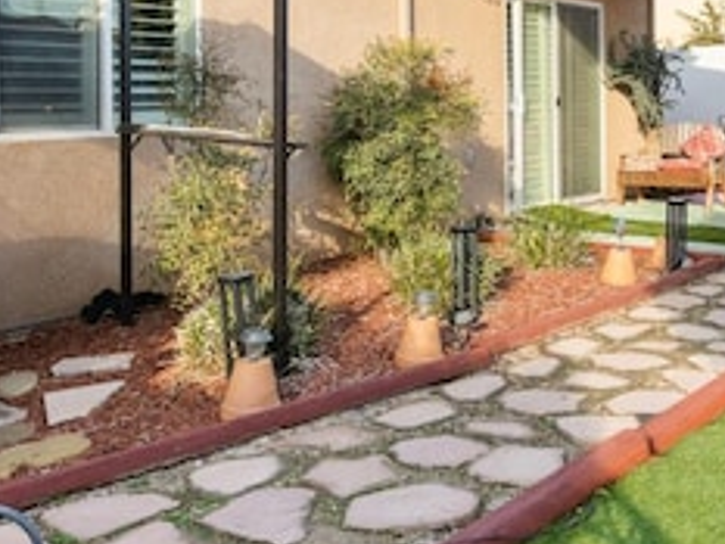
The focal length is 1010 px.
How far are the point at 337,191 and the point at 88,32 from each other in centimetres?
225

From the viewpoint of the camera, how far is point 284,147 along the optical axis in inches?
186

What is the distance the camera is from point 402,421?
15.3 feet

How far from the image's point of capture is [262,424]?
14.9 feet

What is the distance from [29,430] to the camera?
15.2 ft

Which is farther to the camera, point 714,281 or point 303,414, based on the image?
point 714,281

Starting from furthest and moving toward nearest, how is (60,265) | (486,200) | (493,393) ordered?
(486,200) > (60,265) > (493,393)

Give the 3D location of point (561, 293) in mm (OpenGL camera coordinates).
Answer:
(1358, -137, -6849)

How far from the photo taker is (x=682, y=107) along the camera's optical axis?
606 inches

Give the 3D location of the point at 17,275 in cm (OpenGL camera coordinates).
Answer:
(-193, 2, -611)

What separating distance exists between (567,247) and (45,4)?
4.04 m

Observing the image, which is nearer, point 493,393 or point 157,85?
point 493,393

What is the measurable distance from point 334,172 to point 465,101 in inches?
44.5

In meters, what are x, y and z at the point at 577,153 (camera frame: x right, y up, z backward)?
(2.32, 1.28, -10.69)

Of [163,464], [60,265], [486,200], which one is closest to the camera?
[163,464]

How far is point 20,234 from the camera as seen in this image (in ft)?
20.1

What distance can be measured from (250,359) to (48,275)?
215 centimetres

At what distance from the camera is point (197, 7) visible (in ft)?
22.3

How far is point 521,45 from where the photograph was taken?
32.0 ft

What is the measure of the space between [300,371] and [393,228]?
2.19 metres

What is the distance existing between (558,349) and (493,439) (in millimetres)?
1513

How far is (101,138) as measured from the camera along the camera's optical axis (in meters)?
6.44

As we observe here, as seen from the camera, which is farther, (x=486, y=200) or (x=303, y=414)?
(x=486, y=200)
